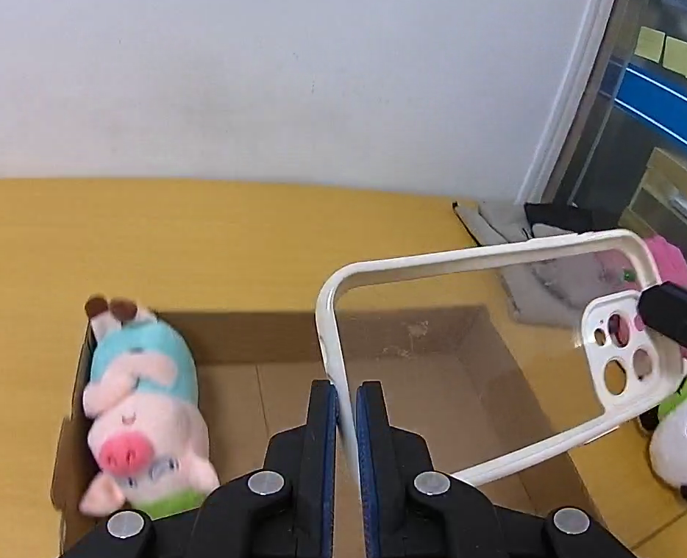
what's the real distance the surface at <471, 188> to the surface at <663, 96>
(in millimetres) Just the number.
517
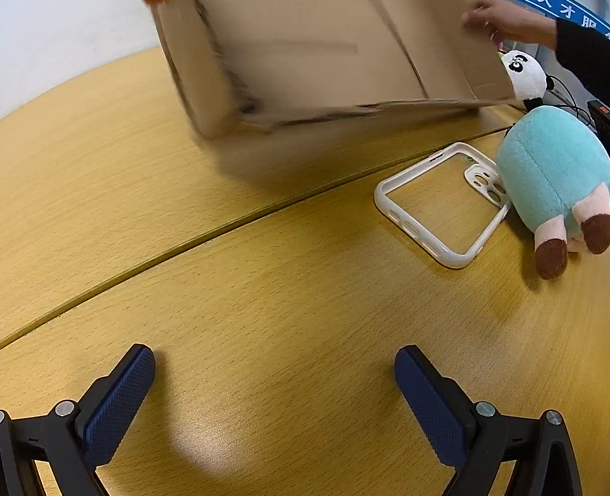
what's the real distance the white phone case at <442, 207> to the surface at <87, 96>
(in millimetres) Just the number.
524
